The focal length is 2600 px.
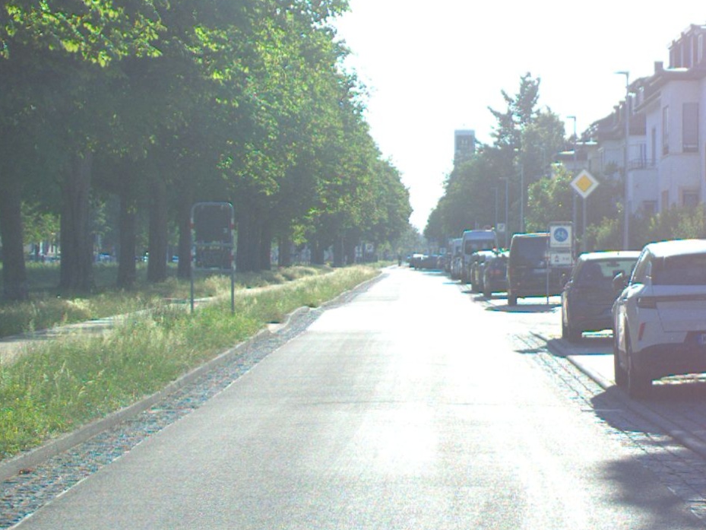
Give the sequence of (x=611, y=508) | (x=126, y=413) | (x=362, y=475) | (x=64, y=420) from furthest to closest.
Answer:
(x=126, y=413), (x=64, y=420), (x=362, y=475), (x=611, y=508)

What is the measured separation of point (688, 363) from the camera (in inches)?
1035

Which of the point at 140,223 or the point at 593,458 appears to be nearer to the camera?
the point at 593,458

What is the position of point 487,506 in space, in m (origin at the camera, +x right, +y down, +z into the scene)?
(0.77, 1.36, 14.78)

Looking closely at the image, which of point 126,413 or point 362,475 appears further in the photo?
point 126,413

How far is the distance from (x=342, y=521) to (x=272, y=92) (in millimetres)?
62136

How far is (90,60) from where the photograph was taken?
47285 millimetres

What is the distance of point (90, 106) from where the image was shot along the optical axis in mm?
58548

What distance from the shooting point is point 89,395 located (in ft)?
74.4

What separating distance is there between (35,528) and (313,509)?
1.63 metres

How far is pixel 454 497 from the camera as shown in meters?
15.2

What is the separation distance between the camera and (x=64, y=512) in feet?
47.6

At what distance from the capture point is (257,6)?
5553cm

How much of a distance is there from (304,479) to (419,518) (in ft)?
7.91

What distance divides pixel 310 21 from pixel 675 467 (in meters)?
49.1

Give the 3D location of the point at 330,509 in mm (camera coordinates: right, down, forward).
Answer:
(-120, 1347, 14413)

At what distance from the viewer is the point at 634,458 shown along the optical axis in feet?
59.9

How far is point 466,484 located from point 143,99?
41.4 m

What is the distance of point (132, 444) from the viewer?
65.4 ft

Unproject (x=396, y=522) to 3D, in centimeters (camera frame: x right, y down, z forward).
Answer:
(23, 136, 1384)

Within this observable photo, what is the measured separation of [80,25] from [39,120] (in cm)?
1127

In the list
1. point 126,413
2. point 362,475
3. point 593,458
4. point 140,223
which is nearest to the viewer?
point 362,475

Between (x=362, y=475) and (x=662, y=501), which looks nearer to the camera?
(x=662, y=501)
